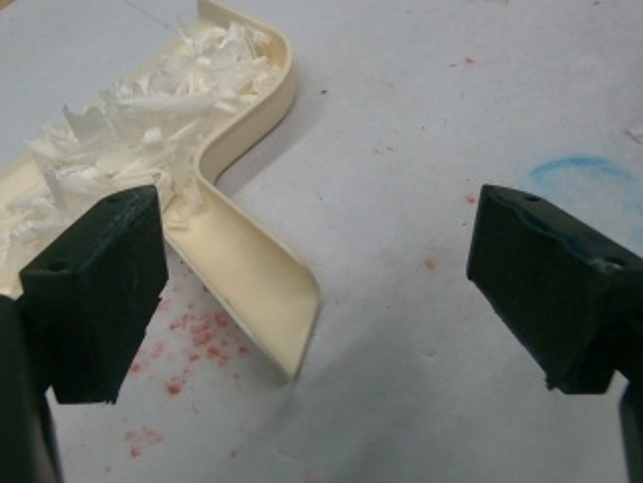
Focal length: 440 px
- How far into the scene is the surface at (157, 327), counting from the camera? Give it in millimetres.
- About 151 millimetres from the camera.
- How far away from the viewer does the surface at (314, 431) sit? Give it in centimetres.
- It's 12.6 centimetres away.
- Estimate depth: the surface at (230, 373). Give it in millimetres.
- 139 millimetres or so.
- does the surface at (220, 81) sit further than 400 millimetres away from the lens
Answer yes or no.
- no
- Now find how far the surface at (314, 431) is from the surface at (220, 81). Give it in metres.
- They're about 0.144 metres apart.
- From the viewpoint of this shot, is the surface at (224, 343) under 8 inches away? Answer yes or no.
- yes
